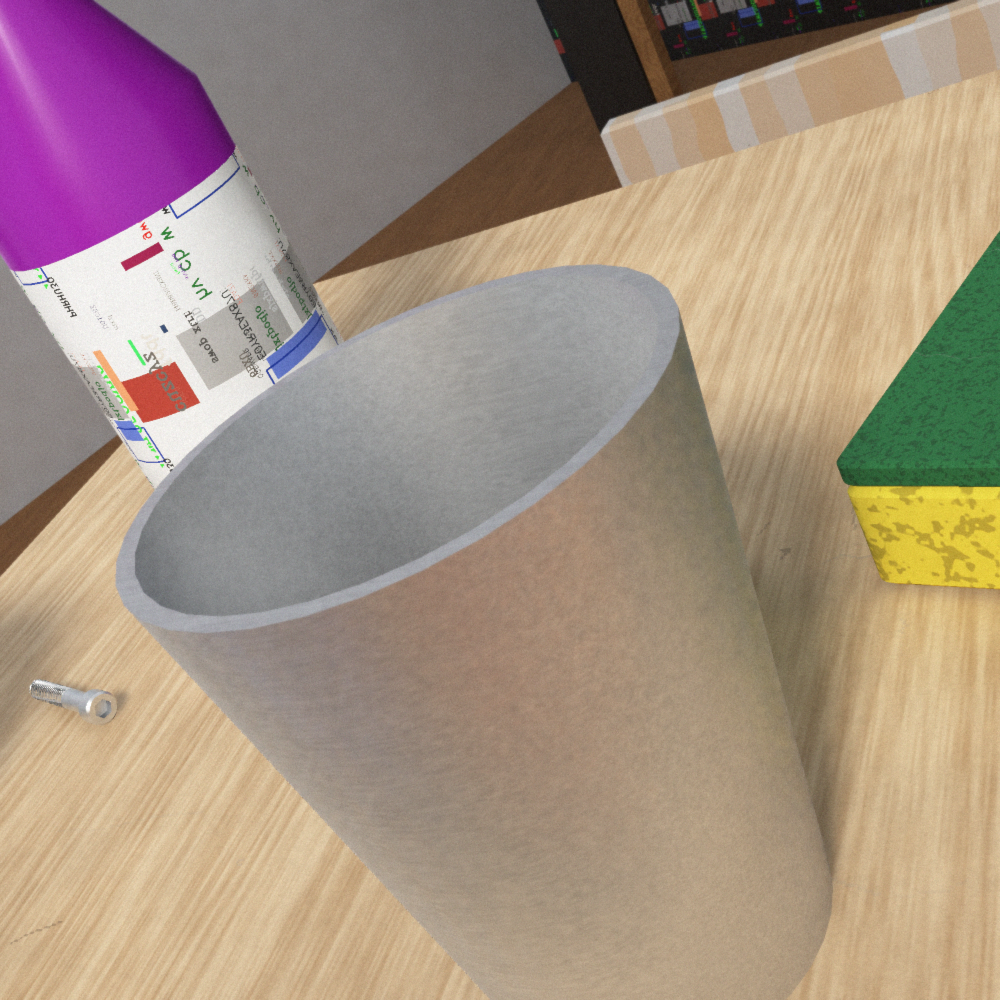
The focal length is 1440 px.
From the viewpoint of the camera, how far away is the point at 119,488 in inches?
21.17

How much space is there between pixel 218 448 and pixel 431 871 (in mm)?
75

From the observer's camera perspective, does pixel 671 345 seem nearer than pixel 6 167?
Yes

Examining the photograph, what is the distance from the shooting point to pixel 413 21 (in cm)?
361.6

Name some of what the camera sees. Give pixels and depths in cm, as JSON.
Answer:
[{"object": "cup", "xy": [515, 658], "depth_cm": 17.0}]

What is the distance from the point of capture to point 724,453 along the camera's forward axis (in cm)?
36.5

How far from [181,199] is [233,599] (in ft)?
0.488

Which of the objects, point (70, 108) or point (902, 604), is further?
point (70, 108)

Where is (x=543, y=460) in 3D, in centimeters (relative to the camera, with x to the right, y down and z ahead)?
(0.7, -0.7, 23.9)

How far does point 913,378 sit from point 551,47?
12.602ft

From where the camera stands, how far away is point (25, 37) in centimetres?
32.4

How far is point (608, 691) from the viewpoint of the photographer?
178mm

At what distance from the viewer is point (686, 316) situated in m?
0.444

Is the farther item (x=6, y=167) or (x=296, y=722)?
(x=6, y=167)

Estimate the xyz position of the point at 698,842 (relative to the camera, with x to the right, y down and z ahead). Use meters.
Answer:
(0.027, 0.047, 0.196)

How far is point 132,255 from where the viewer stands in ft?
1.100

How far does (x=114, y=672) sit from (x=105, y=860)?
0.088 m

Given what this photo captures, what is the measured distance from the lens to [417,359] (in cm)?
23.6
